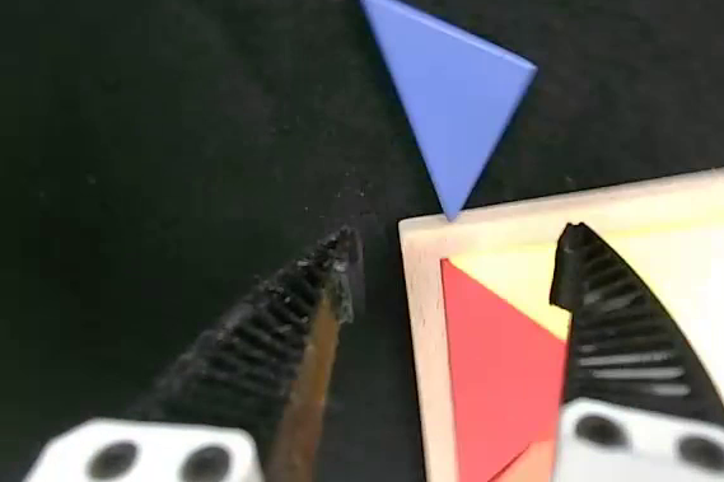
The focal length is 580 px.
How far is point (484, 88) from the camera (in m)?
0.155
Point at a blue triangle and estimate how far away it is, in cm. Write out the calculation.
Pixel: (461, 84)
Opposite edges: (402, 103), (519, 57)
Span in the image = √((519 - 402)² + (103 - 57)²) = 126 px
Real span ≈ 3.3 cm
Distance = focal length × real span / span in the image = 580 × 3.3 / 126 = 15.2 cm
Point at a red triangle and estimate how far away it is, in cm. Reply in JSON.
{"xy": [505, 360], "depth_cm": 19.6}
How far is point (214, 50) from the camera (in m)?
0.150
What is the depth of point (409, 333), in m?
0.190
